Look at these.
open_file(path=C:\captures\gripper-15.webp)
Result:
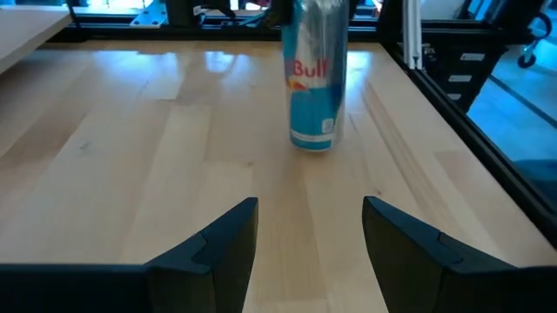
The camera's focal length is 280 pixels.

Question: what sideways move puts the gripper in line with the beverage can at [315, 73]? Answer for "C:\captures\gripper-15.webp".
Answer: 1.7 centimetres right

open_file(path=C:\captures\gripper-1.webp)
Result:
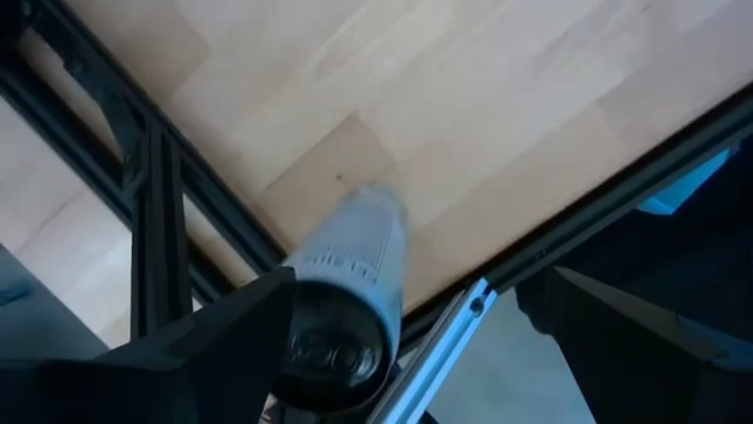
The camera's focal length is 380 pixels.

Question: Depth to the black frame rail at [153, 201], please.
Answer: 22.1 centimetres

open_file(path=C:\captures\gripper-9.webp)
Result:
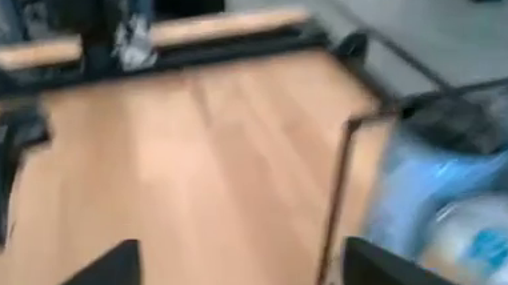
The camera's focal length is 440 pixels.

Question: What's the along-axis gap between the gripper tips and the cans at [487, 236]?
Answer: 8.0 centimetres

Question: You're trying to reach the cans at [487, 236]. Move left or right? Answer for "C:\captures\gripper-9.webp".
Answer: right

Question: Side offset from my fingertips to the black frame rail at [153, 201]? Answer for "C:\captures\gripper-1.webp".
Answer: 14.3 centimetres left

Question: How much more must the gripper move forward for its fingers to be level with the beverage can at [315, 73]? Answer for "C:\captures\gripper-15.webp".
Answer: 13.8 centimetres

